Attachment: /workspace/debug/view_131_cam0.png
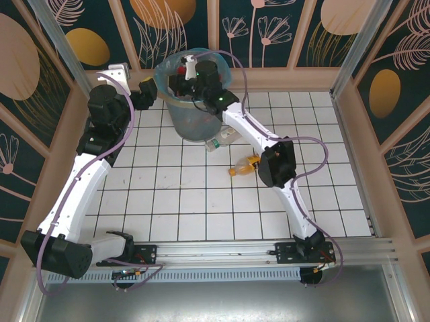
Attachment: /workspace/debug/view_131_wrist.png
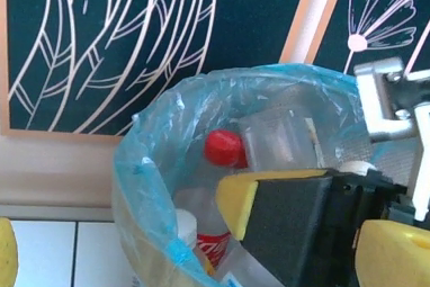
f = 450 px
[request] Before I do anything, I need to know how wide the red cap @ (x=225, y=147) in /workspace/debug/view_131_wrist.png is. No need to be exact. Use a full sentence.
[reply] Side to side, the width of the red cap @ (x=225, y=147) in /workspace/debug/view_131_wrist.png is about 0.04 metres.
